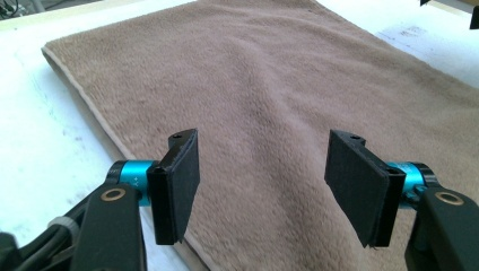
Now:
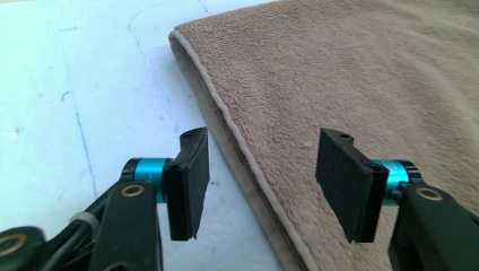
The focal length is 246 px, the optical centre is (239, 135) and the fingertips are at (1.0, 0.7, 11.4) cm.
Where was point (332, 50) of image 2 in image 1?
[175, 44]
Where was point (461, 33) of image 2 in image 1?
[276, 19]
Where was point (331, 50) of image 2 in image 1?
[174, 44]
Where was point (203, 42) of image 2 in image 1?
[64, 50]
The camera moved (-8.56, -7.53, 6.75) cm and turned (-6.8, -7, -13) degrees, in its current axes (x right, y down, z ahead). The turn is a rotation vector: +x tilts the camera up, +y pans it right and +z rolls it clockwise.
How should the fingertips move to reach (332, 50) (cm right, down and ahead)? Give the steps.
Same point in image 1: (175, 44)
Lens distortion: small
Without the rotation = (175, 44) rotated by (6.8, 7, 13) degrees = (229, 2)
Parallax in x = 229 - 332 = -103 px
Pixels from centre = 229 - 239 = -10 px
Depth = (focal length * move right - pixels from centre * move ahead) / parallax = (246 * (-8.56) - (-10) * 6.75) / (-103) = (-2105.76 - (-67.5)) / (-103) = -2038.26 / (-103) = 19.8 cm
Right of the camera = (x - centre x) * depth / focal length = (332 - 239) * 19.8 / 246 = 7.5 cm
Down from the camera = (y - centre y) * depth / focal length = (50 - 135) * 19.8 / 246 = -6.8 cm
Offset = (right, down, depth) - fingertips = (7.5, -6.8, 19.8) - (1.0, 0.7, 11.4) = (6.5, -7.5, 8.4) cm
Between the fingers? no
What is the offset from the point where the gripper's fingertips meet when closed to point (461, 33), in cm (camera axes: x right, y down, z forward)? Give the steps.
Same point in image 1: (276, 19)
Lens distortion: small
Without the rotation = (276, 19) rotated by (6.8, 7, 13) degrees = (342, -7)
Parallax in x = 342 - 461 = -119 px
Pixels from centre = 342 - 239 = 103 px
Depth = (focal length * move right - pixels from centre * move ahead) / parallax = (246 * (-8.56) - 103 * 6.75) / (-119) = (-2105.76 - 695.25) / (-119) = -2801.01 / (-119) = 23.5 cm
Right of the camera ~ 21.4 cm
Down from the camera ~ -9.9 cm
Offset = (right, down, depth) - fingertips = (21.4, -9.9, 23.5) - (1.0, 0.7, 11.4) = (20.4, -10.6, 12.1) cm
Between the fingers? no
